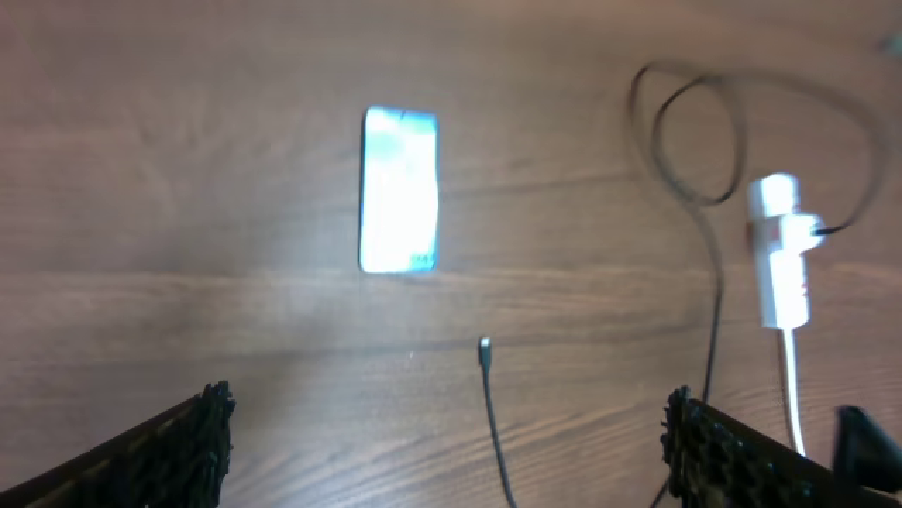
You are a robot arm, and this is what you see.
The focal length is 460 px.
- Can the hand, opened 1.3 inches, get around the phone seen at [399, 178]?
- no
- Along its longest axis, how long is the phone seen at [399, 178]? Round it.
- approximately 6 inches
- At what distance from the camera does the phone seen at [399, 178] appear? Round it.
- approximately 18 inches
